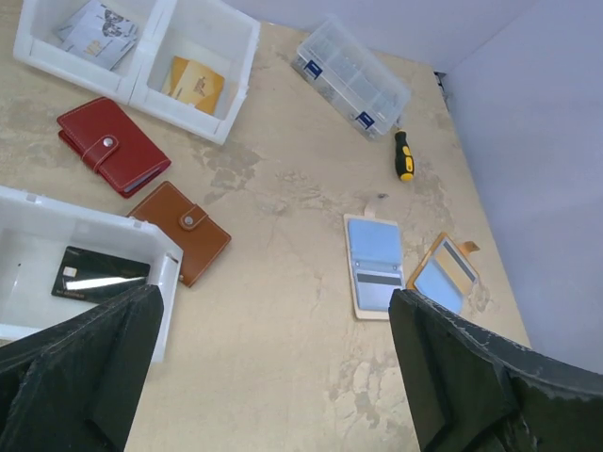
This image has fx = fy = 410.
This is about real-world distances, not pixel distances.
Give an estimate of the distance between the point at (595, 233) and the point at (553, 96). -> 26.2 cm
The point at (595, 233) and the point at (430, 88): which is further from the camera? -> The point at (430, 88)
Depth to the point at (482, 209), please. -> 81.4 cm
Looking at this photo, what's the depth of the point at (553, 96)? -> 75.1 cm
